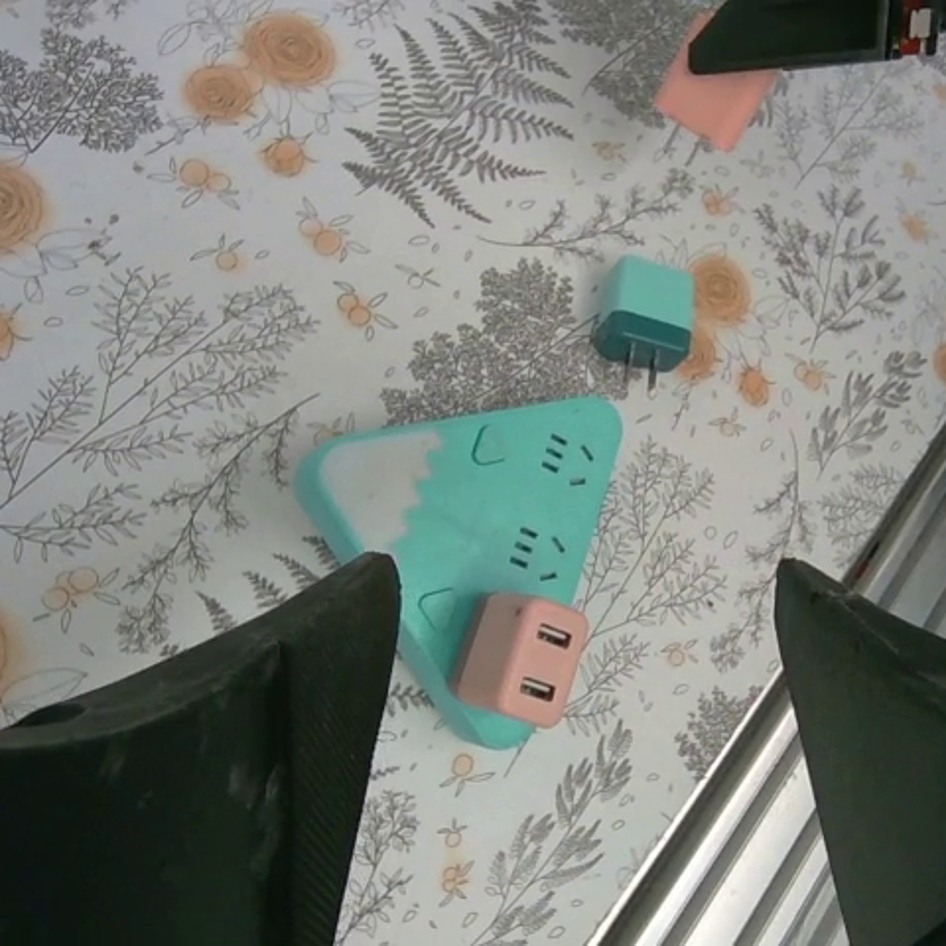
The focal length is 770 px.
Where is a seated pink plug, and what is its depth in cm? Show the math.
Location: (521, 661)
Edges: (501, 713), (539, 599)
Size in the image = √((539 - 501)² + (713 - 599)²) = 120 px
Physical size ≈ 3.8 cm
Distance = focal length × physical size / size in the image = 770 × 3.8 / 120 = 24.4 cm
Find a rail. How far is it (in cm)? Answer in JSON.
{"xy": [921, 513], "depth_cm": 42.6}
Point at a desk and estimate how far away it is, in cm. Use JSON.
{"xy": [154, 296], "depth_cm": 31.5}
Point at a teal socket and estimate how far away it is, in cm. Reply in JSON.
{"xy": [489, 495], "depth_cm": 30.5}
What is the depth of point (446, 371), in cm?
35.0
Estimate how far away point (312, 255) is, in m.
0.34
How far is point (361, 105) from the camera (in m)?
0.37
